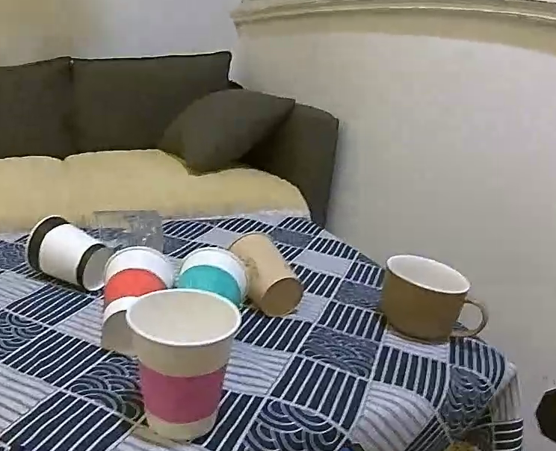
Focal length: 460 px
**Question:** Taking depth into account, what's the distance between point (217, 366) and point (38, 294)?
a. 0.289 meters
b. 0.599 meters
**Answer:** a

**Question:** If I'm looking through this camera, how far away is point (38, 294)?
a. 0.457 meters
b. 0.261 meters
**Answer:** a

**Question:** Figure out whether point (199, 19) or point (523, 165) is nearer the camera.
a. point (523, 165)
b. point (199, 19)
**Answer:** a

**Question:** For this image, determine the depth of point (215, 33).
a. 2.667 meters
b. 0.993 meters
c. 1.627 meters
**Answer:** c

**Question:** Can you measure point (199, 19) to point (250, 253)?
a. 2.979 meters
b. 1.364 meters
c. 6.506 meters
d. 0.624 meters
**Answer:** b

